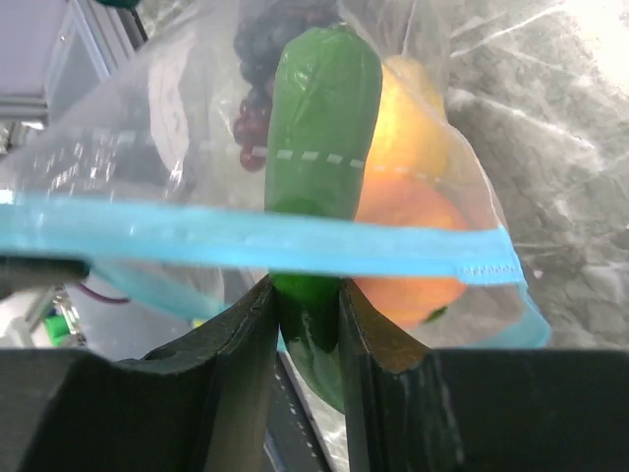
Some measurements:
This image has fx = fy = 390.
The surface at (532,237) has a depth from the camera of 23.7 cm.
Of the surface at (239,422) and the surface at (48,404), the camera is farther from the surface at (239,422).
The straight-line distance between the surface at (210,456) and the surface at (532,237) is 22.9 cm.
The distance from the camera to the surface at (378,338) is 8.4 cm.
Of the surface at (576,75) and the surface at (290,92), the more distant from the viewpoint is the surface at (576,75).
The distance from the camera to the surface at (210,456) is 6.7 cm.
